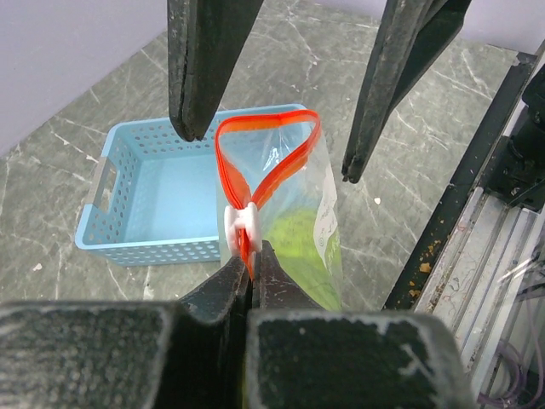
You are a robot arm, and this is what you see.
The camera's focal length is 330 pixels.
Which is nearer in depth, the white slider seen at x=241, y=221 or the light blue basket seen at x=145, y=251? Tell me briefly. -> The white slider is closer.
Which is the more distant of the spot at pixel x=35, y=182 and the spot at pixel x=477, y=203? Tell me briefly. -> My answer is the spot at pixel x=35, y=182.
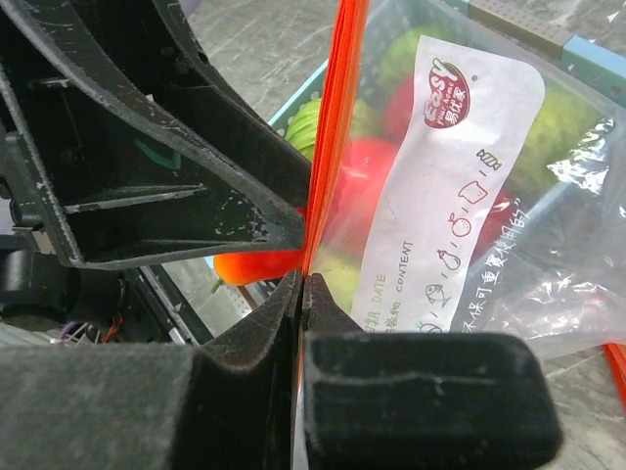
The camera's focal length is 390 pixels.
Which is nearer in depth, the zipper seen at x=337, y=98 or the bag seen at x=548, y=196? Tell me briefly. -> The zipper is closer.
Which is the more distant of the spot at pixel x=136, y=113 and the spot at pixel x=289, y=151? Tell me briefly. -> My answer is the spot at pixel x=289, y=151.
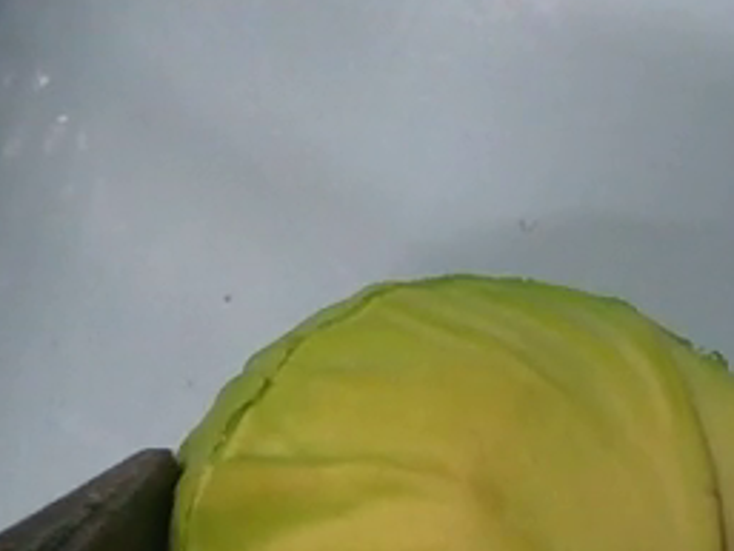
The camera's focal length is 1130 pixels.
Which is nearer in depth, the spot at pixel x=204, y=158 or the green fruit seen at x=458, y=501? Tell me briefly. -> The green fruit seen at x=458, y=501 is closer.
